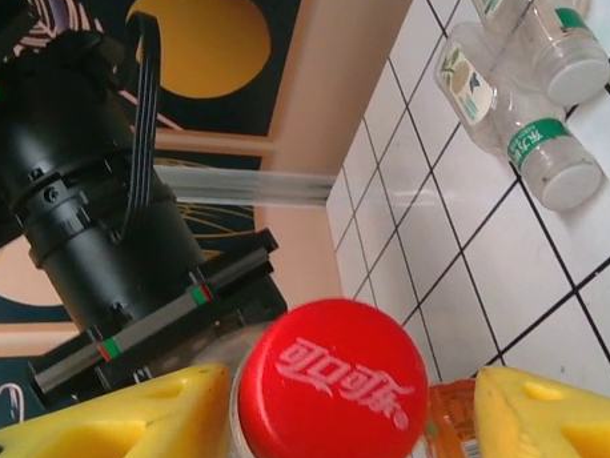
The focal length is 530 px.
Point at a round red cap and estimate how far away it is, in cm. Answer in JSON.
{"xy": [334, 380], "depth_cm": 7.8}
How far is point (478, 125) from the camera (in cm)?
36.5
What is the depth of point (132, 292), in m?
0.194
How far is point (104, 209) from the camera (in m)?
0.198
